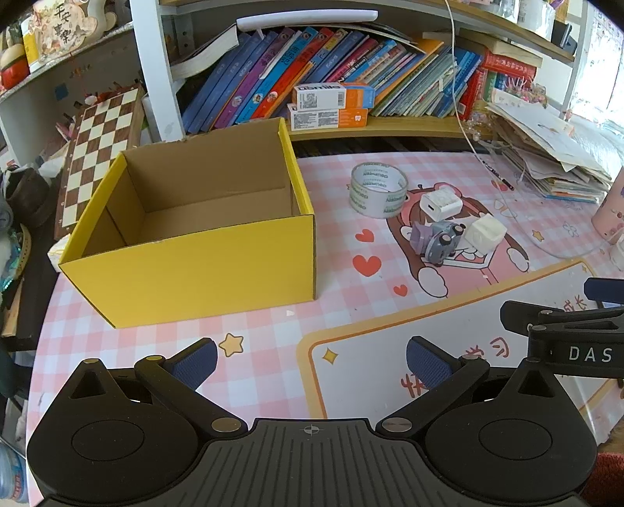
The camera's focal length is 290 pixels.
Can you tell how far the white charger block at x=440, y=203 is from the camera (cm)? Number only. It may not be in the frame, in which case answer "missing".
Answer:
37.7
Find the grey toy car. Give the pixel, then the depth in cm. It may not be in the frame, in which case answer "missing".
Answer:
x=442, y=242, 31.0 centimetres
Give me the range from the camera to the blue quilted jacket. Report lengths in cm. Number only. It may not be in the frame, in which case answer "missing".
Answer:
missing
What's the depth to the surface at x=178, y=171 (cm)? Number only.
Answer:
36.9
